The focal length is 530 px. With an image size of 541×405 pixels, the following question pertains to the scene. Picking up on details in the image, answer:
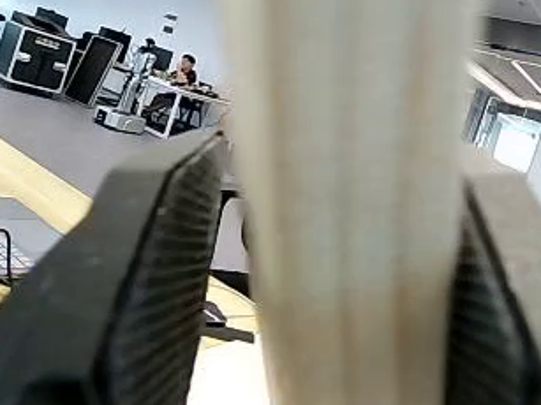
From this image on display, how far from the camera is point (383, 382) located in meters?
0.07

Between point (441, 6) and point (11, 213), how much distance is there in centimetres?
110.6

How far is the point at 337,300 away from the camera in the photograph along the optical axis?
0.07m

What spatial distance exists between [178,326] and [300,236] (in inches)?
0.97

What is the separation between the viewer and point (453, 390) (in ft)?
0.24

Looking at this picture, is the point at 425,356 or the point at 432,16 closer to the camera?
the point at 432,16

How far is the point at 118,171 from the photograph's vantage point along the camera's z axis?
7.7 centimetres

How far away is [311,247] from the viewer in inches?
2.66

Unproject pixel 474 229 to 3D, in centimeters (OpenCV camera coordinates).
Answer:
(2.5, 0.3, 6.5)

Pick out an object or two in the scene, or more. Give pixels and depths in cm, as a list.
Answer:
- stool leg (348,48): 5.4 cm

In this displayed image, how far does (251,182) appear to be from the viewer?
66 millimetres

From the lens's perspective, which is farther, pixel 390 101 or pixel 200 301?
pixel 200 301

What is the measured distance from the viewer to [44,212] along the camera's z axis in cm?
113.0

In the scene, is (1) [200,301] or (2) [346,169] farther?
(1) [200,301]

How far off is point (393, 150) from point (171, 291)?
3.6 cm

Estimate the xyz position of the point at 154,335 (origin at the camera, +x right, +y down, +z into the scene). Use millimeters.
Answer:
(-14, 16, 71)

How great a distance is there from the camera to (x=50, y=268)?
0.07 meters
